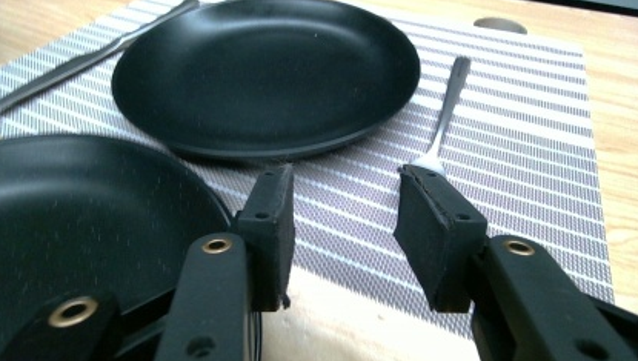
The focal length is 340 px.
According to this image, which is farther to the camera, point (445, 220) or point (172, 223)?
point (172, 223)

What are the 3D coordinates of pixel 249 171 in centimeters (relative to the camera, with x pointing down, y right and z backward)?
(-0.5, -4.2, -20.1)

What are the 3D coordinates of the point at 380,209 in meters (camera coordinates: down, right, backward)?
(0.016, 0.034, -0.183)

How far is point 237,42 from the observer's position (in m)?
0.287

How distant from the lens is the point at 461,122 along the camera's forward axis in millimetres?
232

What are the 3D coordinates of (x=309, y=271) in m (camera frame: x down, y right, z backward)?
(0.043, -0.004, -0.160)

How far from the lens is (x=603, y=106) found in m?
0.245

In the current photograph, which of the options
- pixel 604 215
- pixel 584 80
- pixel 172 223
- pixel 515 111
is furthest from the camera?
pixel 584 80

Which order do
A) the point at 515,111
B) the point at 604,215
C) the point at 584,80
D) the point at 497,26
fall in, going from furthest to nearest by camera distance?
1. the point at 497,26
2. the point at 584,80
3. the point at 515,111
4. the point at 604,215

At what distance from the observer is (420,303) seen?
14.9 centimetres

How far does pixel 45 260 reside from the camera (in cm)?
14.4

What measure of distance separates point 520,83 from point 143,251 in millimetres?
286

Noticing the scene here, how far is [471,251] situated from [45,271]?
16.7 cm

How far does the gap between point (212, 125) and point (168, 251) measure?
99 millimetres

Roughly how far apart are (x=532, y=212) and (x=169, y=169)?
0.621 feet

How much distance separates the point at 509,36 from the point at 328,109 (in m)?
0.216

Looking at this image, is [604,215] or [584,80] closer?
[604,215]

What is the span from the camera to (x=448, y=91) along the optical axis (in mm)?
251

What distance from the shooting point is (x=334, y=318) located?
0.145 metres

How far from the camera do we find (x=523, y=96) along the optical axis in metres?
0.253

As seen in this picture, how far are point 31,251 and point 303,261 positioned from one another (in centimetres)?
12.1

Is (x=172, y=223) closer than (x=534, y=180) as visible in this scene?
Yes

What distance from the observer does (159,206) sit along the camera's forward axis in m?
0.153
